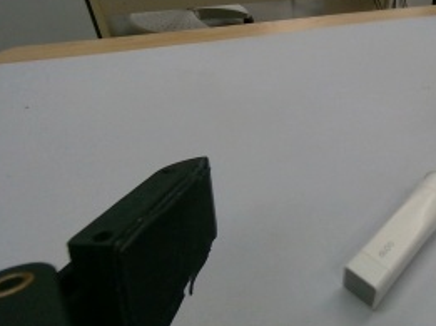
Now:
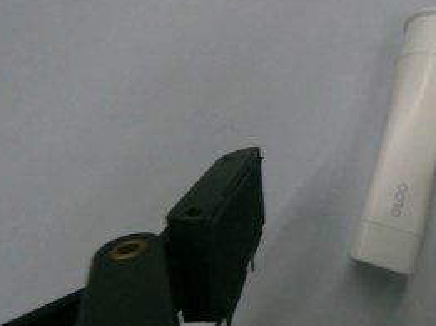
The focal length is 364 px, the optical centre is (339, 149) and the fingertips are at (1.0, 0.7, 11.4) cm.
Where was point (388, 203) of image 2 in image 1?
[379, 247]
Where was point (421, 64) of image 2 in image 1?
[428, 193]
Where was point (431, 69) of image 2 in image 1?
[433, 198]
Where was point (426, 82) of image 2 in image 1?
[426, 202]
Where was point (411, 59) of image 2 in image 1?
[422, 189]
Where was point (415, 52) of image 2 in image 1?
[426, 186]
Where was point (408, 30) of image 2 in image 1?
[426, 178]
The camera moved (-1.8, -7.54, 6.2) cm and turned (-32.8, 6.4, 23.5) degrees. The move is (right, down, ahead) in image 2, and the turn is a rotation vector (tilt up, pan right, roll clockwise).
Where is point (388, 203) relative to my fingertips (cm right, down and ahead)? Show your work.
Same point in image 1: (379, 247)
Lens distortion: small
Without the rotation = (379, 247) rotated by (32.8, -6.4, -23.5) degrees = (331, 22)
Disparity in y = 22 - 203 = -181 px
Pixels from centre = 22 - 149 = -127 px
Depth = (focal length * move down - pixels from centre * move ahead) / disparity = (364 * (-7.54) - (-127) * 6.2) / (-181) = (-2744.56 - (-787.4)) / (-181) = -1957.16 / (-181) = 10.8 cm
Right of the camera = (x - centre x) * depth / focal length = (388 - 339) * 10.8 / 364 = 1.5 cm
Down from the camera = (y - centre y) * depth / focal length = (203 - 149) * 10.8 / 364 = 1.6 cm
Offset = (right, down, depth) - fingertips = (1.5, 1.6, 10.8) - (1.0, 0.7, 11.4) = (0.5, 0.9, -0.6) cm
Between the fingers? yes
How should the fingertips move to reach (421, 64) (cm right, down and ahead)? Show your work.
Same point in image 1: (428, 193)
Lens distortion: small
Without the rotation = (428, 193) rotated by (32.8, -6.4, -23.5) degrees = (359, -57)
Disparity in y = -57 - 64 = -121 px
Pixels from centre = -57 - 149 = -206 px
Depth = (focal length * move down - pixels from centre * move ahead) / disparity = (364 * (-7.54) - (-206) * 6.2) / (-121) = (-2744.56 - (-1277.2)) / (-121) = -1467.36 / (-121) = 12.1 cm
Right of the camera = (x - centre x) * depth / focal length = (421 - 339) * 12.1 / 364 = 2.7 cm
Down from the camera = (y - centre y) * depth / focal length = (64 - 149) * 12.1 / 364 = -2.8 cm
Offset = (right, down, depth) - fingertips = (2.7, -2.8, 12.1) - (1.0, 0.7, 11.4) = (1.7, -3.5, 0.7) cm
Between the fingers? no
